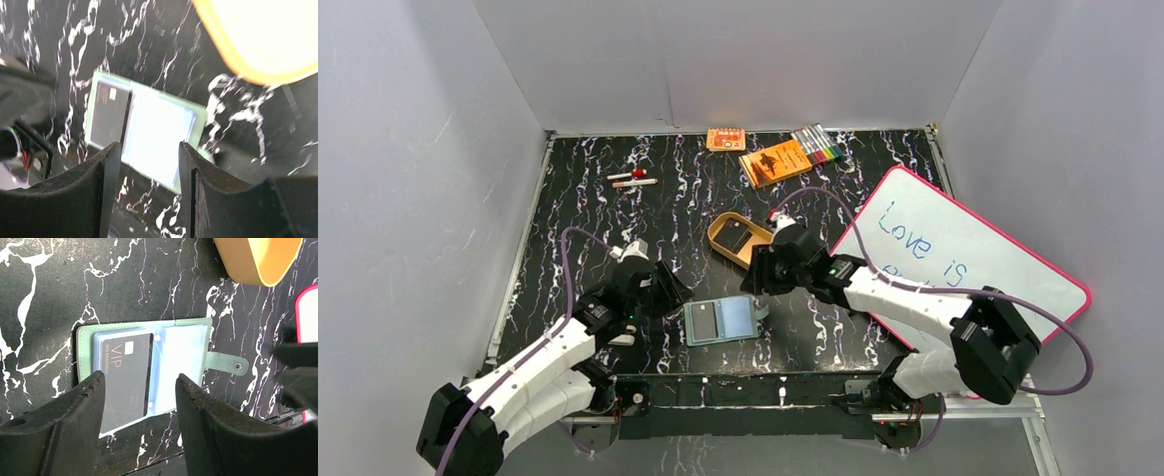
Looking at this frame, how far are the fingertips from the card holder seen at [174, 349]?
[A] 4 inches
[B] 7 inches
[C] 2 inches
A
